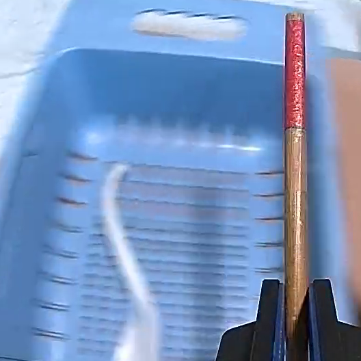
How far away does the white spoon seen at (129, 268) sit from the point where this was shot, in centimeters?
Roughly 25.7 centimeters from the viewpoint.
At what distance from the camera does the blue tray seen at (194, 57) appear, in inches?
It's 10.0 inches away.
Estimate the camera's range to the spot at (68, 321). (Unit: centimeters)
Around 24.6 centimeters.
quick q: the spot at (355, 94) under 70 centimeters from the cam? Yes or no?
Yes
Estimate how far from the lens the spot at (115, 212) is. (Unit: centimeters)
About 28.0 centimeters from the camera.
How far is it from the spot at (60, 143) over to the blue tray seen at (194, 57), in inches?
It comes to 4.2 inches.
